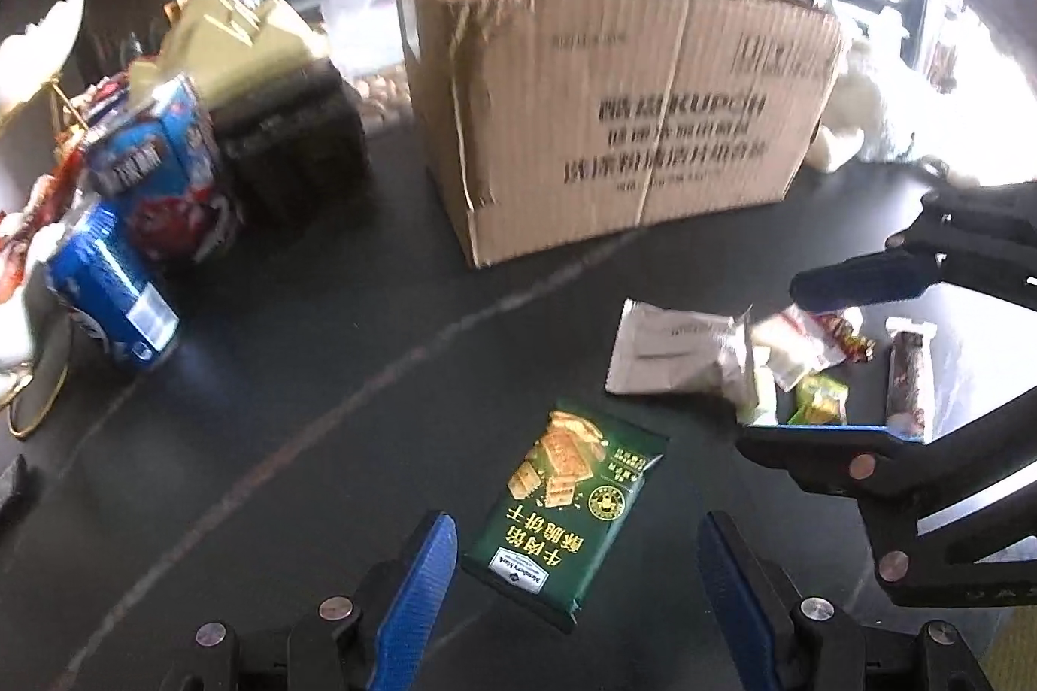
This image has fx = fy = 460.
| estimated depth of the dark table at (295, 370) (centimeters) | 20.7 |
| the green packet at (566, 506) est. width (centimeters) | 4.7 |
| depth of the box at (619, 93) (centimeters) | 17.2 |
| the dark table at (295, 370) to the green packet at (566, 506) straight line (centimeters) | 15.6 |
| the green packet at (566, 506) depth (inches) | 6.8 |
